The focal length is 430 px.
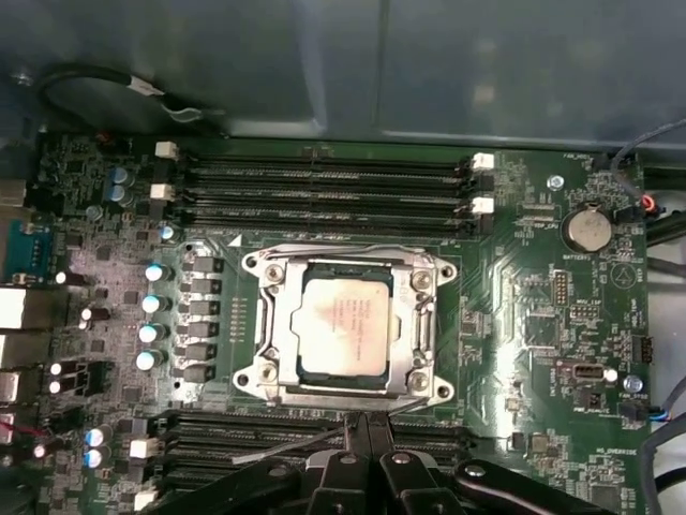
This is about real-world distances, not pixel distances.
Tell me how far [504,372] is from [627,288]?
0.072 meters

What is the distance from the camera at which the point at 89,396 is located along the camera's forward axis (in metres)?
0.194

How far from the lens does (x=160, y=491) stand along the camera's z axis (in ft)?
0.598

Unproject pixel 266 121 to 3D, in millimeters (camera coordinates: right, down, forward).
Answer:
(-36, -68, 206)

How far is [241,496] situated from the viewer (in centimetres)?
8.9

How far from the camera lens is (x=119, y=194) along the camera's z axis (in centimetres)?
20.4

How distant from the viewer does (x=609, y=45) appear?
0.132 metres

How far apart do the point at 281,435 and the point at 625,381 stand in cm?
16.2

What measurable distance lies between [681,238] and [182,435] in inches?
10.52

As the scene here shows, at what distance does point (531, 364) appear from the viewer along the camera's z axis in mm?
198

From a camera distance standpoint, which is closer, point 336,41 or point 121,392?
point 336,41

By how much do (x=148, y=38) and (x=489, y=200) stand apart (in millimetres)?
147

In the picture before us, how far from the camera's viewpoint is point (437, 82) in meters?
0.158

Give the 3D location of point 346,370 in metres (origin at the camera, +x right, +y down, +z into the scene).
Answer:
(0.003, 0.049, 0.192)

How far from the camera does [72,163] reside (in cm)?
21.4

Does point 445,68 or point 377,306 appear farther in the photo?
point 377,306

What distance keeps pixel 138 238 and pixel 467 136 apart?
0.168m

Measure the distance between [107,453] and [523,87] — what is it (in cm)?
23.7

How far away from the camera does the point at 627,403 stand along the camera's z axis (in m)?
0.192

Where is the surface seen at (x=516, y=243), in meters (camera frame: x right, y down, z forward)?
(0.085, -0.009, 0.205)

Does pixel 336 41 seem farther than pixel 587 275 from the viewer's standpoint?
No
